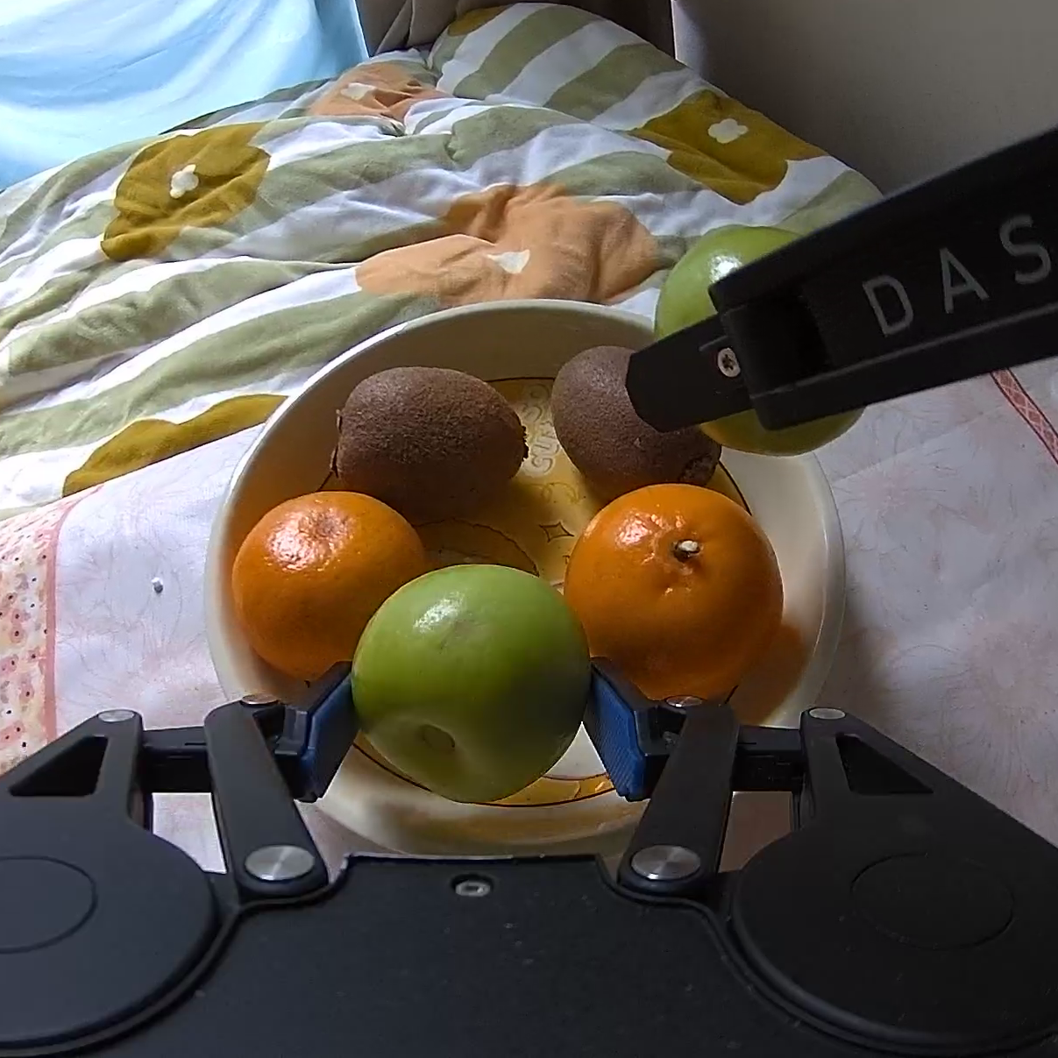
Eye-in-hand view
### If the big orange located at (675,592) is handed over to where the green apple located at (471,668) sits, which way does it travel in the image, left or right?
left

### If I stand where the camera is, which way do I move my hand to go from the green apple to the big orange located at (675,592), right or left?
right

